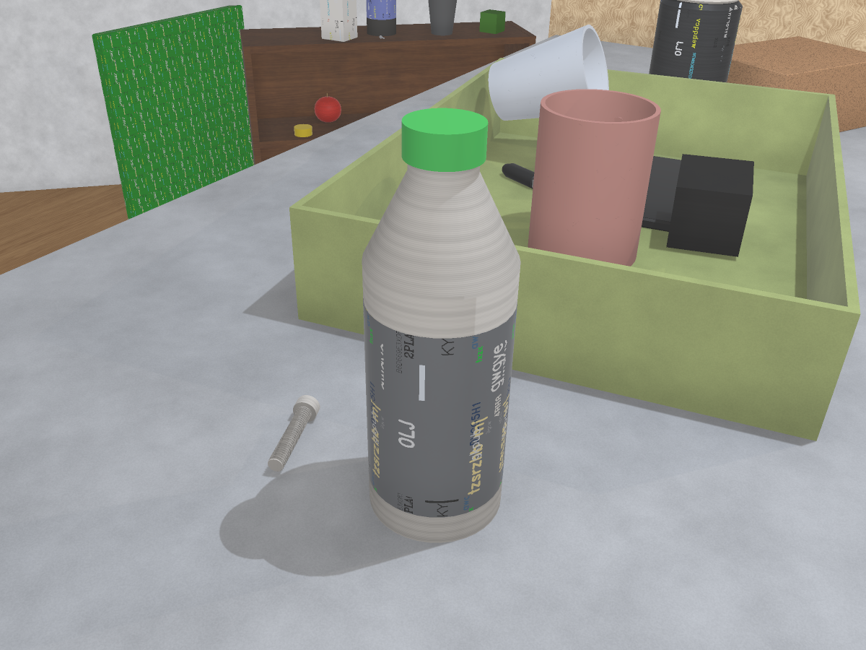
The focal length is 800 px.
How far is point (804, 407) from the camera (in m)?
0.398
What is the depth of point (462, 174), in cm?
27.5
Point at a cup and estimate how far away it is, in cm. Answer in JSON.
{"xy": [547, 73], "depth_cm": 65.6}
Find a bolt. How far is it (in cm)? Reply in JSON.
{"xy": [294, 431], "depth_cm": 38.9}
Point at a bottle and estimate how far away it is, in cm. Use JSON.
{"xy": [439, 336], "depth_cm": 28.7}
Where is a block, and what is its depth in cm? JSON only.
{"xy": [711, 204], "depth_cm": 54.9}
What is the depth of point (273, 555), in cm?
33.4
